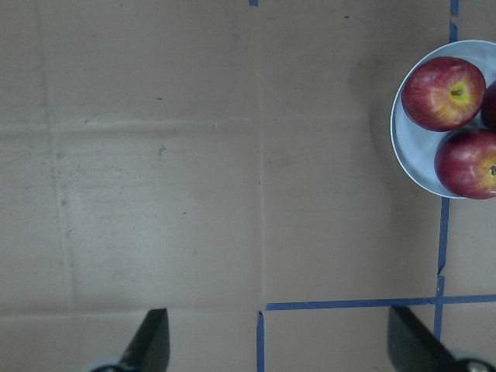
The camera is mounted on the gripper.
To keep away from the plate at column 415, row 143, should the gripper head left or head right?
Left
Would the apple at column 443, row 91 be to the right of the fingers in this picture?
Yes
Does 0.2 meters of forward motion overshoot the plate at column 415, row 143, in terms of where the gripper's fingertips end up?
No
